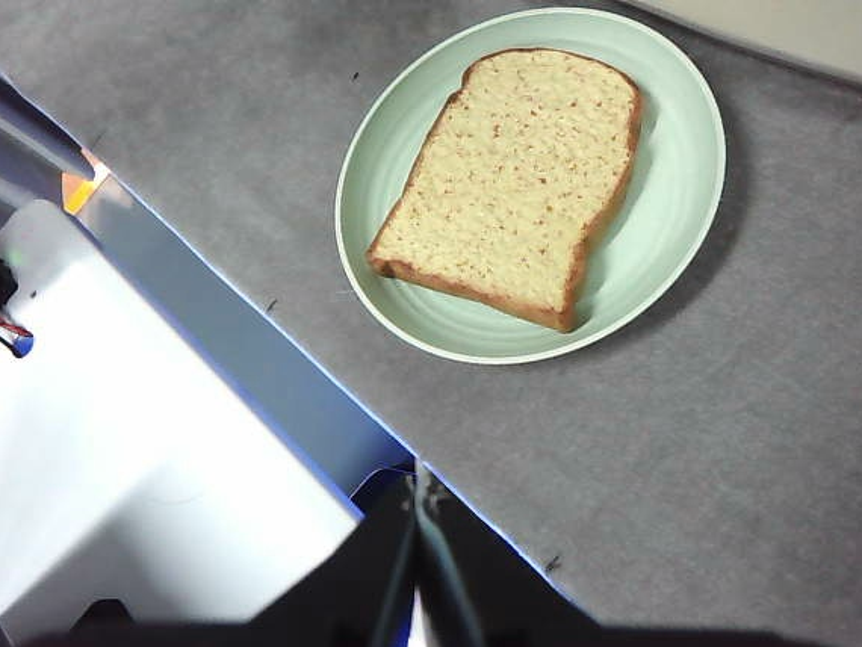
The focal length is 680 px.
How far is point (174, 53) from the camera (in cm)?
50.9
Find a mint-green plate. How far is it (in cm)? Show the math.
Location: (658, 230)
Opposite edges: (348, 276), (712, 94)
Size in pixels = √((712 - 348)² + (276 - 94)²) = 407 px
Real size ≈ 19.9 cm
Distance from the camera = focal length · real size / size in pixels = 680 · 19.9 / 407 = 33.2 cm
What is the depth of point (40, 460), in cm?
43.6
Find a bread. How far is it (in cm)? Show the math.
Location: (520, 173)
Opposite edges: (466, 297), (562, 52)
Size in pixels = √((562 - 466)² + (297 - 52)²) = 263 px
Real size ≈ 14.4 cm
Distance from the camera = focal length · real size / size in pixels = 680 · 14.4 / 263 = 37.2 cm
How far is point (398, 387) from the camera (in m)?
0.367
